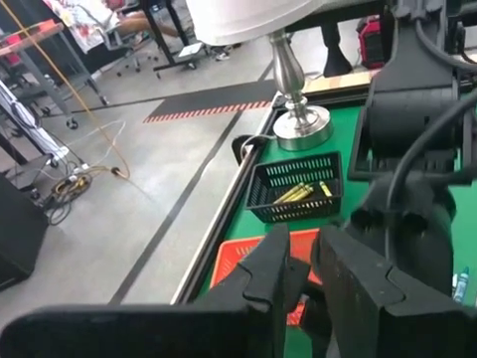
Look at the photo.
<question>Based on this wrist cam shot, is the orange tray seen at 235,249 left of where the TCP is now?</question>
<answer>Yep</answer>
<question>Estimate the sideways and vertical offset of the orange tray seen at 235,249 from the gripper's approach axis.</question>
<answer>Left: 6.9 cm, then down: 18.8 cm</answer>
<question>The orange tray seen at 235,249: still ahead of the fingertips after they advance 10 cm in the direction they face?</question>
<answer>Yep</answer>
